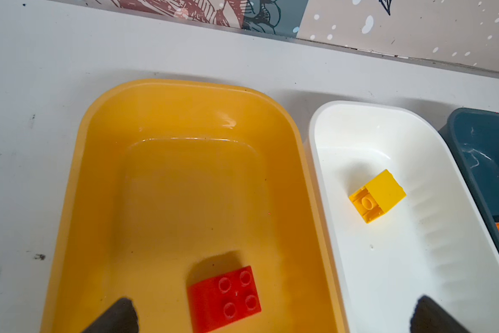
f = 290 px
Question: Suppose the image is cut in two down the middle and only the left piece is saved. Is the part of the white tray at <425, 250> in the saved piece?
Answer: no

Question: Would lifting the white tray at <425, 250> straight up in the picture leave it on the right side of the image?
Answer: yes

